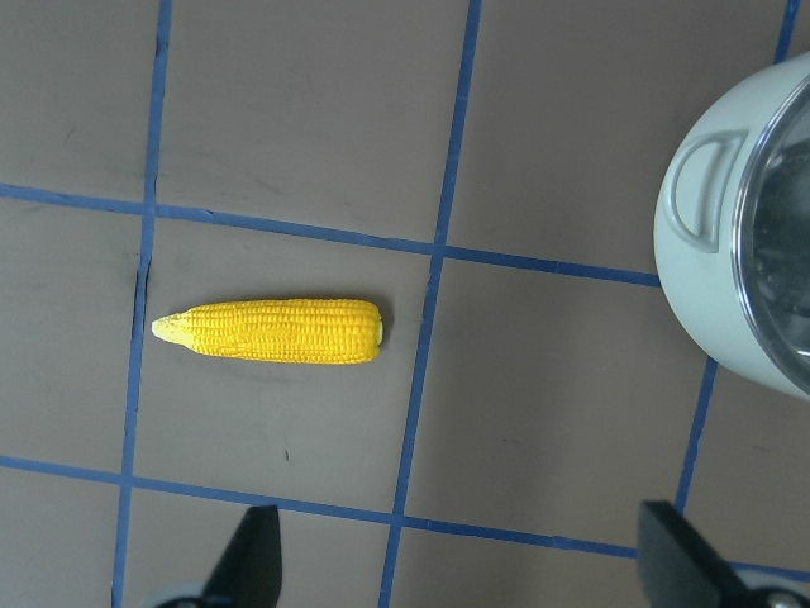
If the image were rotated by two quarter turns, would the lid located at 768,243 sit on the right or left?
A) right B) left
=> B
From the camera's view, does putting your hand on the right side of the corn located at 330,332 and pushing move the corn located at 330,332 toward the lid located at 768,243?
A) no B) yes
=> A
